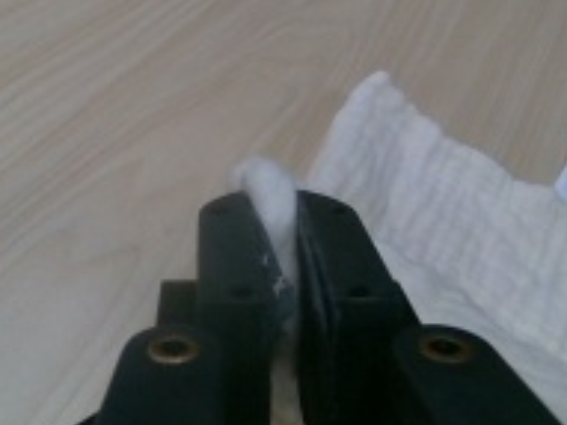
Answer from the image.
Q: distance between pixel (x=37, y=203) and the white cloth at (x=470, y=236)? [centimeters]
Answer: About 16.9 cm.
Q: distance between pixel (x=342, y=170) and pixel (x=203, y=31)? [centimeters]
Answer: About 9.6 cm.
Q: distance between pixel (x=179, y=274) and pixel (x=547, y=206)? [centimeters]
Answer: About 16.5 cm.
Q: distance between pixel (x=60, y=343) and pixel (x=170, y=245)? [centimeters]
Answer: About 5.2 cm.
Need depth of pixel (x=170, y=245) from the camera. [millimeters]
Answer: About 224 mm.
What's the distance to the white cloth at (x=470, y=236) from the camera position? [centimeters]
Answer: About 26.9 cm.
